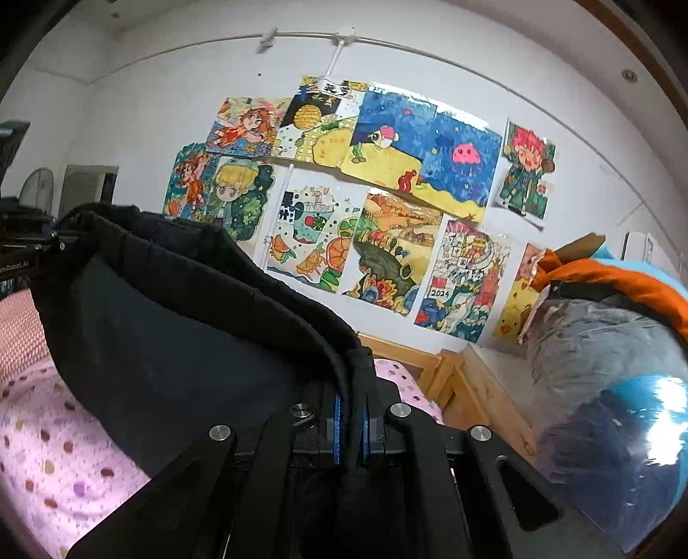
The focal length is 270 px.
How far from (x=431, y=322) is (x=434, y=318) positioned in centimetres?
1.8

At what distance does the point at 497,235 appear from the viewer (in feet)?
2.582

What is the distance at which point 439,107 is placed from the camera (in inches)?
28.01

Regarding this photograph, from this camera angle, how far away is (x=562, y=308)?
0.352 m

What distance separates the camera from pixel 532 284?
51.5cm

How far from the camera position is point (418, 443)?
5.7cm

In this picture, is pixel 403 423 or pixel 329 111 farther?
pixel 329 111

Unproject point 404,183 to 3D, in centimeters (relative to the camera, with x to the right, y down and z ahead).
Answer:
(19.0, -34.5, 78.6)

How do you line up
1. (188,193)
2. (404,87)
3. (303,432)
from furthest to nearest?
(188,193) > (404,87) > (303,432)

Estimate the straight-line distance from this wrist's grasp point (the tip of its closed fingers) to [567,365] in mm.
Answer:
366

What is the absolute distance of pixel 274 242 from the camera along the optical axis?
0.887 meters

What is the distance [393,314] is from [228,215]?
691 millimetres

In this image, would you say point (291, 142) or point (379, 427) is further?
point (291, 142)

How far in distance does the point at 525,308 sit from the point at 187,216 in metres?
1.359

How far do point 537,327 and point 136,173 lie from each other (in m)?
1.609

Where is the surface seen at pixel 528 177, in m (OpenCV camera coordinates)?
(0.654, -0.406, 0.718)

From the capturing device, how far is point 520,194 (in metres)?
0.737

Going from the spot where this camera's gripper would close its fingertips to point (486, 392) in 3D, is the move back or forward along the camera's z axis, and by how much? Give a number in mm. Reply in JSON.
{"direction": "forward", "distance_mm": 484}

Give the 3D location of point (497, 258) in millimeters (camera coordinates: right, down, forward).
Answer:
(525, -115, 805)

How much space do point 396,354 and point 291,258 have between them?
0.477 m

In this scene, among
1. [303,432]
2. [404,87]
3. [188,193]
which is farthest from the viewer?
[188,193]

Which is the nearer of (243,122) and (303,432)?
(303,432)

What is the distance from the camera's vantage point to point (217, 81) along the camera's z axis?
0.765 m

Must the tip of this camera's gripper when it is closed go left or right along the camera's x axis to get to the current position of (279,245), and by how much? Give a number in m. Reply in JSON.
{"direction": "left", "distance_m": 0.226}

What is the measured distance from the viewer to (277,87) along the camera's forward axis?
0.756 m

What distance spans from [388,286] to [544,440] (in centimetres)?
67.6

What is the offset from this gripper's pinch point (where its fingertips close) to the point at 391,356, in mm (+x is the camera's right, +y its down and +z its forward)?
(151, 176, 721)
